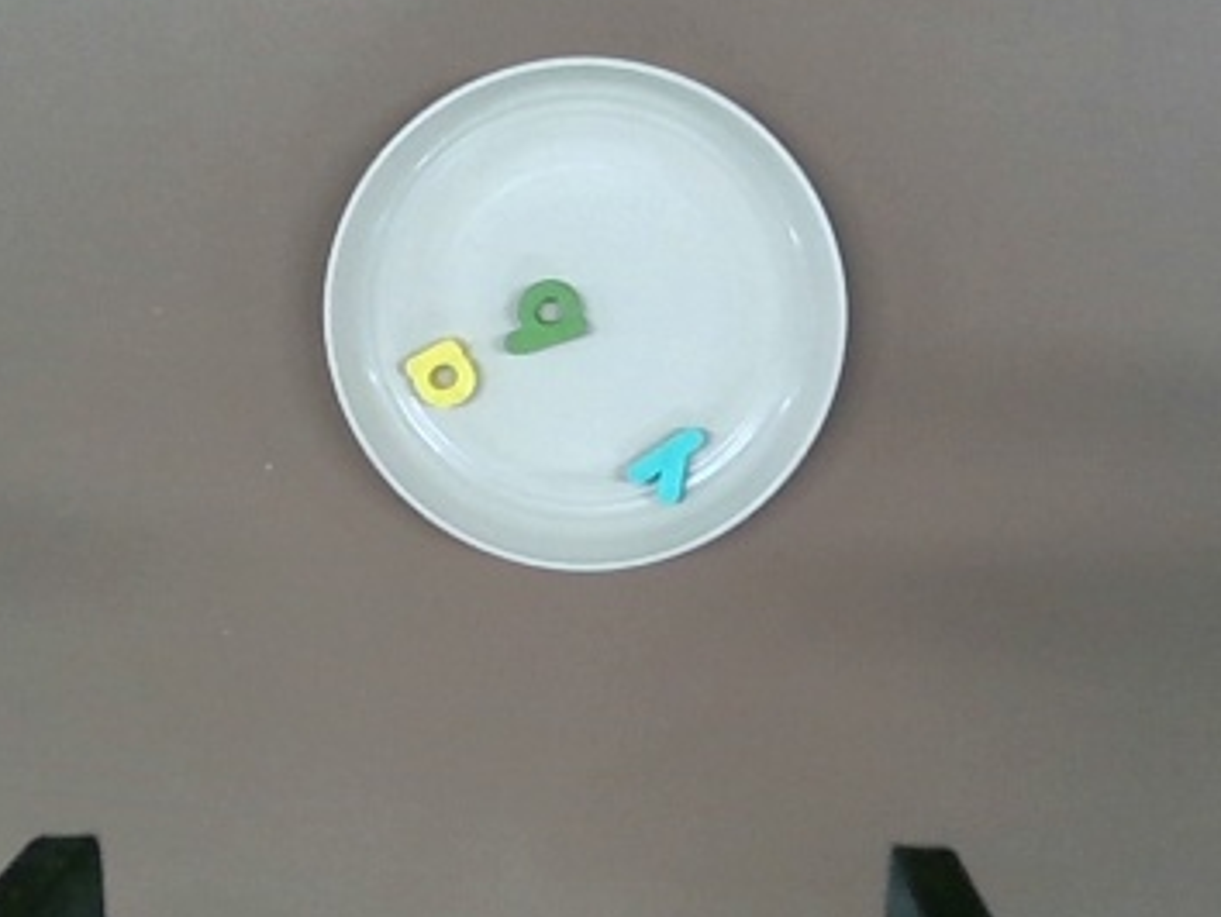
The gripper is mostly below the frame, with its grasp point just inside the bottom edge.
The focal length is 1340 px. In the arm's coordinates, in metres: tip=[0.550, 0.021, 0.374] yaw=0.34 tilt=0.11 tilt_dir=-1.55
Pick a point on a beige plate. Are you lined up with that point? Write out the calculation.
Beige plate: at (691, 218)
Where the gripper would land: (590, 337)
Offset right in the picture ≈ 0.039 m
Offset up in the picture ≈ 0.045 m
Picture right, in the arm's axes = (cos(yaw), sin(yaw)) = (cos(0.34), sin(0.34)) = (0.943, 0.333)
Picture up, in the arm's axes = (-sin(yaw), cos(yaw)) = (-0.333, 0.943)
Move = offset right × picture right + offset up × picture up = 0.039 × (0.943, 0.333) + 0.045 × (-0.333, 0.943) = (0.022, 0.055) m
Goal = tip + move = (0.550, 0.021) + (0.022, 0.055) = (0.572, 0.076) m
Distance to move = √(0.022² + 0.055²) = 0.059 m
Lined up (within 0.02 m)? 0.059 ≥ 0.02, so no
